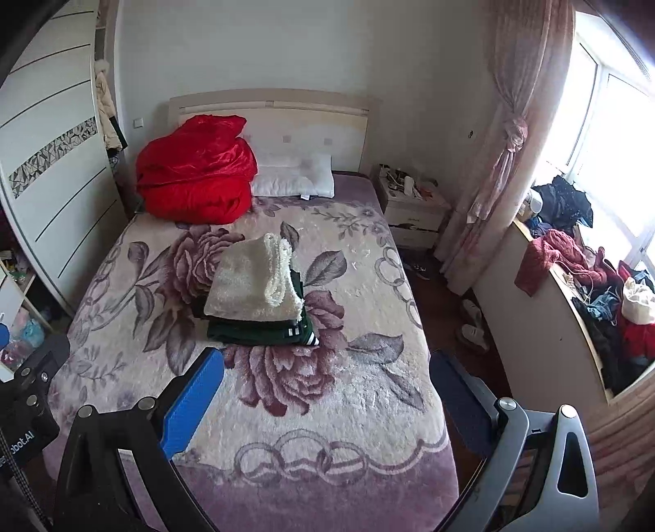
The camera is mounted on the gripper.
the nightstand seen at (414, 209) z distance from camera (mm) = 1882
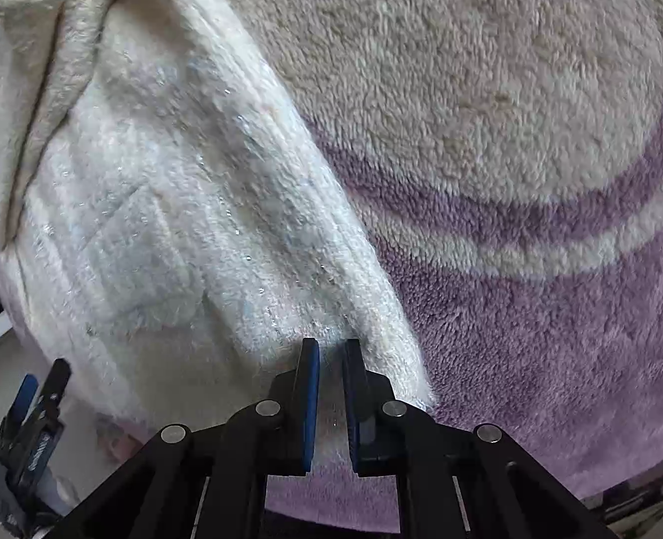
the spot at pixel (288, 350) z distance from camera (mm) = 132
